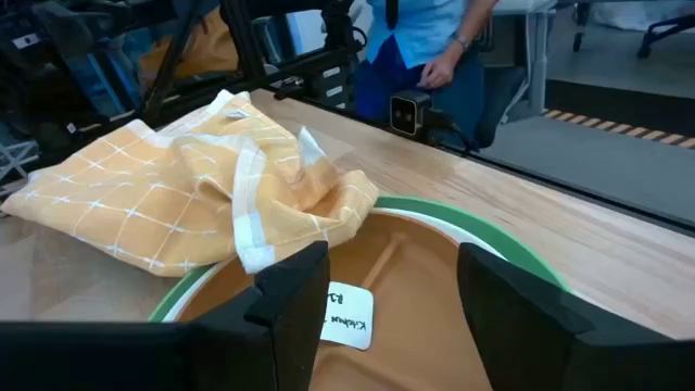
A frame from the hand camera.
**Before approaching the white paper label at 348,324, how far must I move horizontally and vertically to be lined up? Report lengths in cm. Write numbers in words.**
left: one centimetre, down: nine centimetres

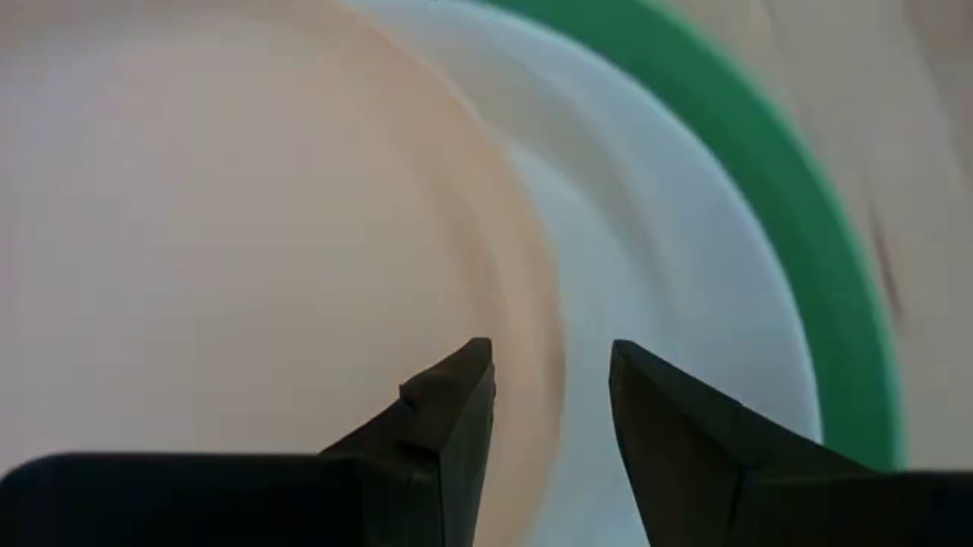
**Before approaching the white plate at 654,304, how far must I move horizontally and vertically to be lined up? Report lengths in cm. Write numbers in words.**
right: four centimetres, up: zero centimetres

